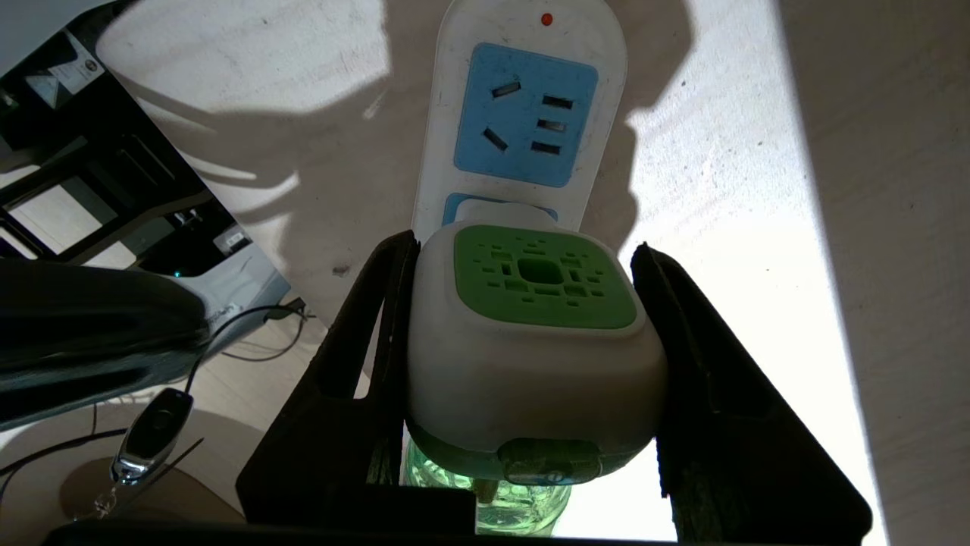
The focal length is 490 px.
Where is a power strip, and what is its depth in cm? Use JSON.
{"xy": [530, 61], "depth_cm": 15.1}
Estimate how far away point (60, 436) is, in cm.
130.0
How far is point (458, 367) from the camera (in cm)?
7.9
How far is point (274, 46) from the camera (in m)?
0.16
